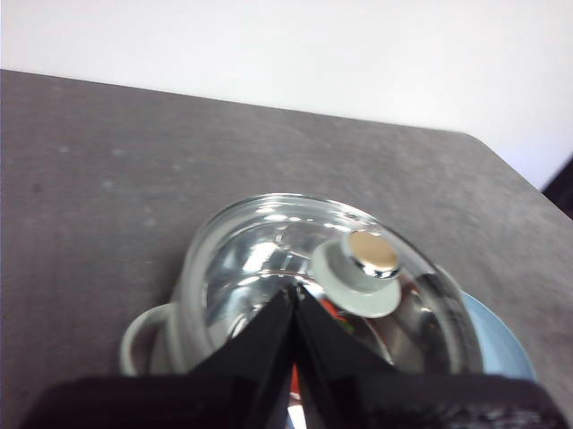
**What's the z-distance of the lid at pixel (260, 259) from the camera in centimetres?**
36.7 centimetres

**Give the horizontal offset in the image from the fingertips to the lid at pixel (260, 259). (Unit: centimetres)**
left 2.9 centimetres

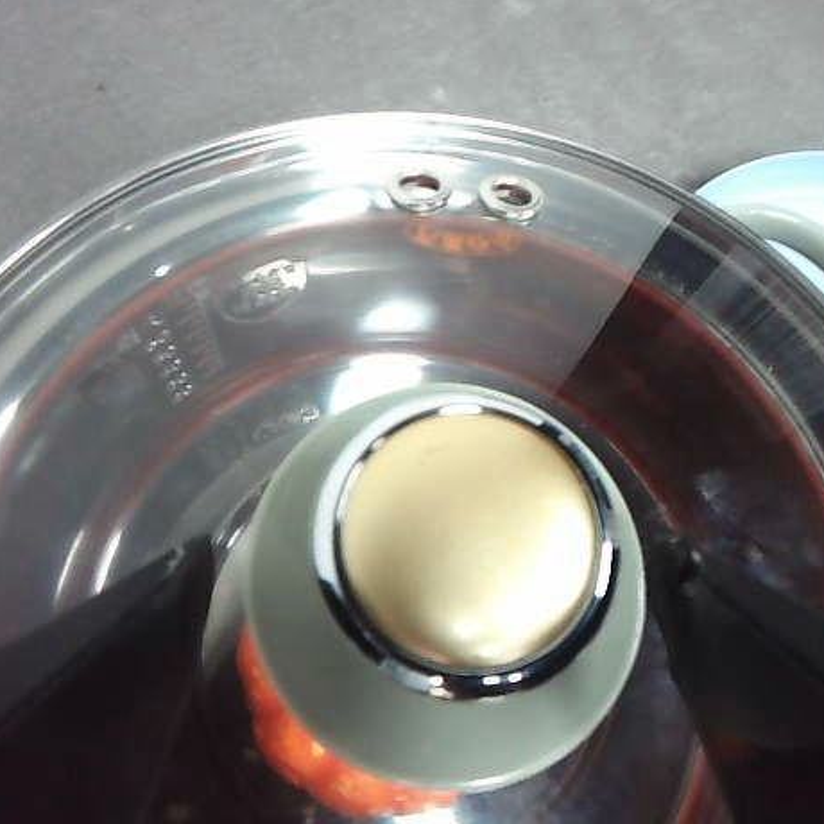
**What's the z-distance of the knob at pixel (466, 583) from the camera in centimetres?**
11.5 centimetres

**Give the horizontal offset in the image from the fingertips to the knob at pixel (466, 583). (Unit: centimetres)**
right 0.5 centimetres

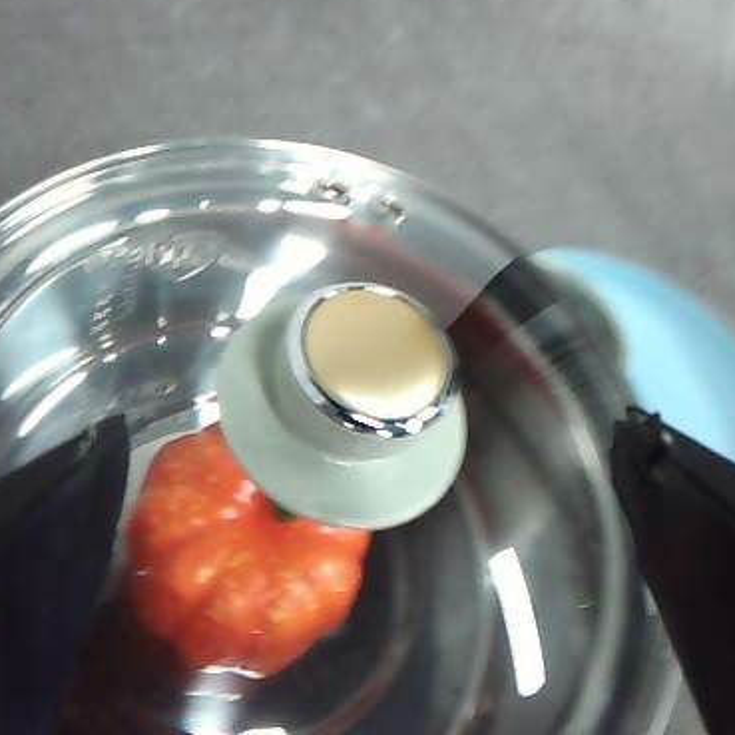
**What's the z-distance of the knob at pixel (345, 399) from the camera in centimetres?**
21.6 centimetres

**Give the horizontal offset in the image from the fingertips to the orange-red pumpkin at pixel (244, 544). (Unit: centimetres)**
left 3.9 centimetres

